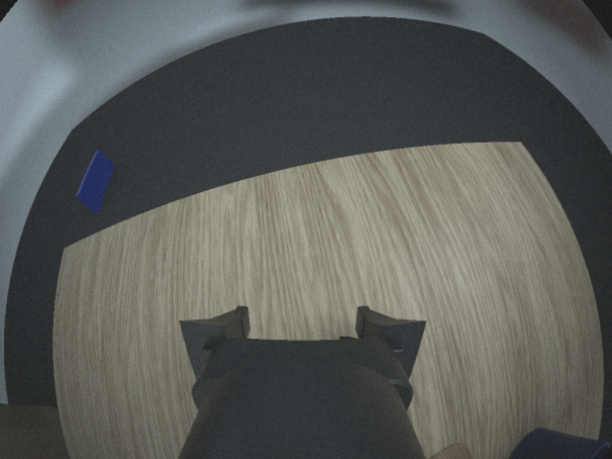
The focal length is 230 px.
Query: For the surface at (353, 223), give the up-or-down offset from the gripper's boresight in the wrist image.
Result: up 5.3 centimeters
Query: What's the tool-frame vertical offset between the gripper's line and the surface at (357, 287)?
Result: up 0.8 centimeters
Query: Compared with the jaws, is the surface at (270, 263) on the left or the right?
Result: left
Query: How much left-right adjustment before the fingers are lined up with the surface at (353, 223)?
Result: right 4.4 centimeters
Query: depth from camera for the surface at (357, 287)
Result: roughly 17.5 centimeters
